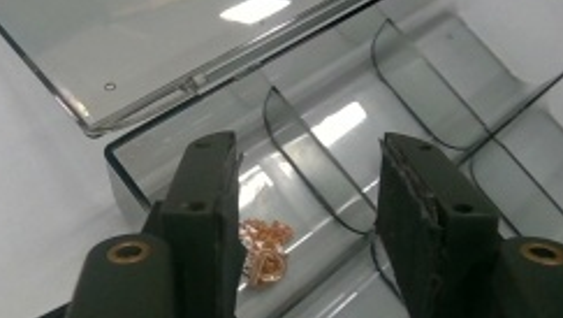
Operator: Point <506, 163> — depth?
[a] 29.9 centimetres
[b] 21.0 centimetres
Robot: b
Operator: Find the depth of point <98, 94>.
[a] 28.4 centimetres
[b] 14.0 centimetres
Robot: b
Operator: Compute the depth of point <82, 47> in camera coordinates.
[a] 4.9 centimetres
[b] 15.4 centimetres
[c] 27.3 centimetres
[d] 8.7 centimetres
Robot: b
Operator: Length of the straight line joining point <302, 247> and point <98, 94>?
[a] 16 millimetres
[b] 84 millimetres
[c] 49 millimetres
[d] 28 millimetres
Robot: b
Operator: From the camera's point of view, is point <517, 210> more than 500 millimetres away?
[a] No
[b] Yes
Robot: a
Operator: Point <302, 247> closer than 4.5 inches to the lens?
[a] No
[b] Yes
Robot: a
